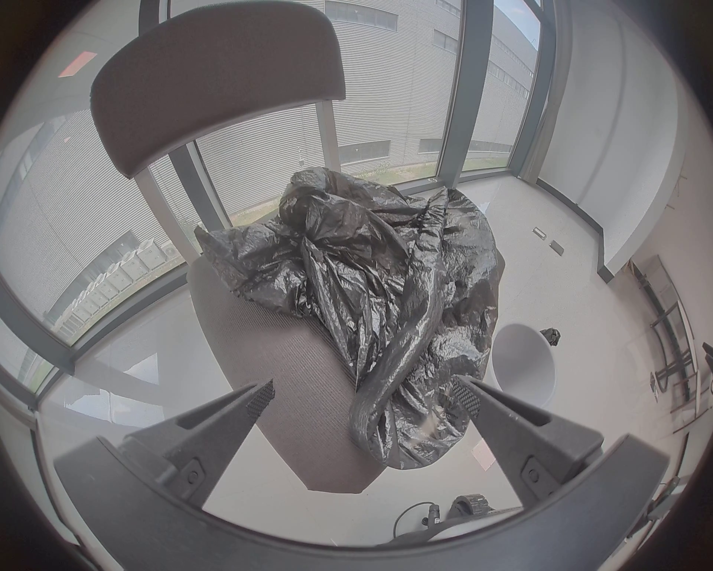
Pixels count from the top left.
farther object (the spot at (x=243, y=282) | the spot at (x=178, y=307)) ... the spot at (x=178, y=307)
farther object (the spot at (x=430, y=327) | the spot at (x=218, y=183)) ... the spot at (x=218, y=183)
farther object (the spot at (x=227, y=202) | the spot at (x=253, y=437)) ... the spot at (x=227, y=202)
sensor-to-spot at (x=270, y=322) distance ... 7.0 inches
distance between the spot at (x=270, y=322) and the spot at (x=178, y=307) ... 33.9 inches
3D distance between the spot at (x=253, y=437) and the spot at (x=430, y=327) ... 24.5 inches
